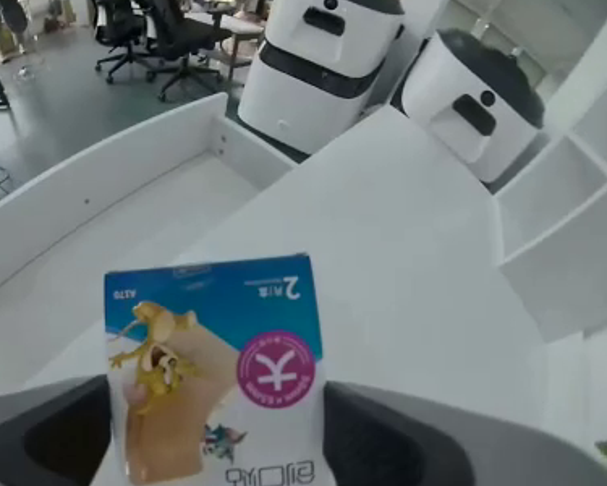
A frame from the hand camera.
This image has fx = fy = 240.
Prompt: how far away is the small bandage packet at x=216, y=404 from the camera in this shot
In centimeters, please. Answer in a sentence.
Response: The photo places the small bandage packet at x=216, y=404 at a depth of 7.3cm.

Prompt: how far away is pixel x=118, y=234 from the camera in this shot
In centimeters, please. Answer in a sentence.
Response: The photo places pixel x=118, y=234 at a depth of 30.2cm.

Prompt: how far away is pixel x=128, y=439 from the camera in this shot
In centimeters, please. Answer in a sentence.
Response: The photo places pixel x=128, y=439 at a depth of 5.6cm.

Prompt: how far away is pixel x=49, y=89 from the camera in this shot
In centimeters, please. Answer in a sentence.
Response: The photo places pixel x=49, y=89 at a depth of 112.0cm.

